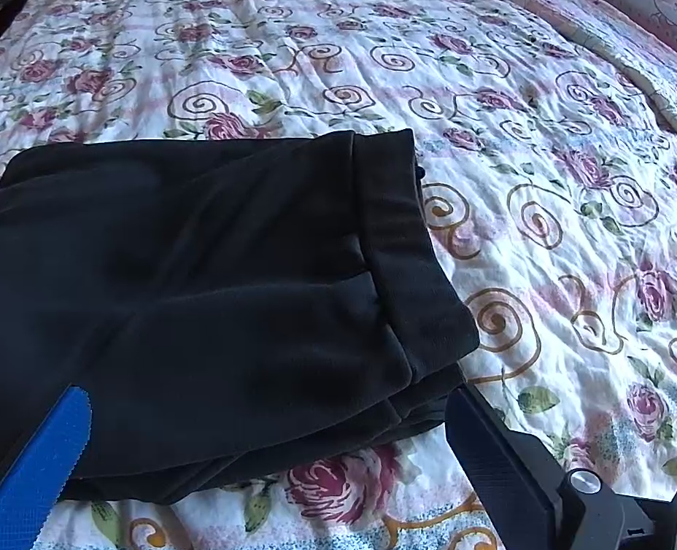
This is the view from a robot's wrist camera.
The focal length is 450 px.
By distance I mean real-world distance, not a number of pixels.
straight-line distance the point at column 31, row 31 to the point at column 210, row 171	63.9 centimetres
camera-nearest of the point at column 129, row 6 and the point at column 304, row 115	The point at column 304, row 115
the point at column 357, row 428 or the point at column 210, row 171 farther away	The point at column 210, row 171
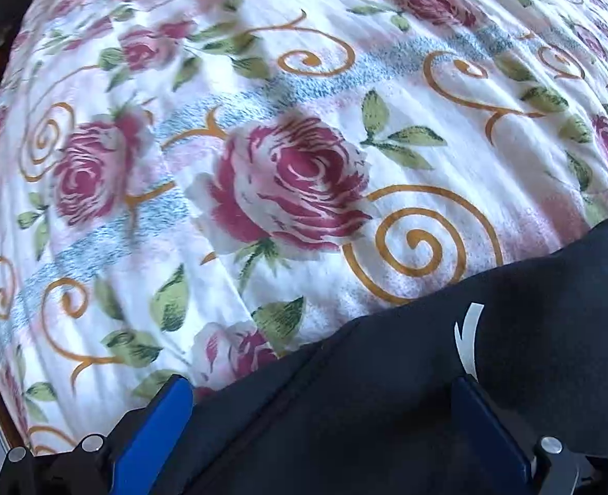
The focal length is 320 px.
straight-line distance the point at column 477, row 53 to the point at column 150, row 162	34.8 centimetres
camera-nearest of the point at column 82, row 364 and the point at column 220, row 37	The point at column 82, row 364
the point at column 477, row 53 or the point at column 538, row 180 farther away	The point at column 477, row 53
